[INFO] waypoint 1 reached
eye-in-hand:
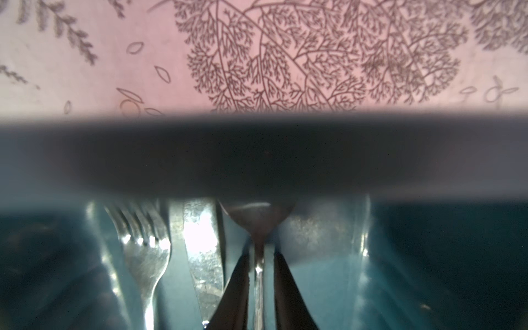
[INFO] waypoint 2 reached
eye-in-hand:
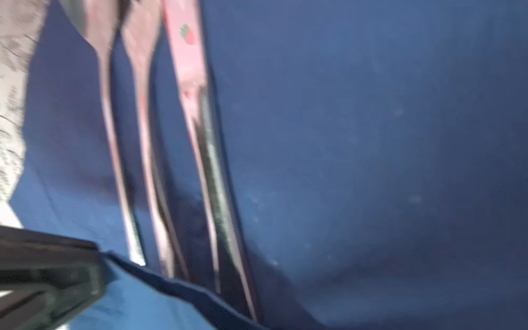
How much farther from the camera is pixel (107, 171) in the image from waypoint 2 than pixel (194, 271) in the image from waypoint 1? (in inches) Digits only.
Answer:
2.0
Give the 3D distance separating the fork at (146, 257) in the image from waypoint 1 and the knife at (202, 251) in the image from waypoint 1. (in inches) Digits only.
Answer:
1.1
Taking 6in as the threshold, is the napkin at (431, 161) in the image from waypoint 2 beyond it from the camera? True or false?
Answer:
false
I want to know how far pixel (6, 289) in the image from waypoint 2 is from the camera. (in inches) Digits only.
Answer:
3.4
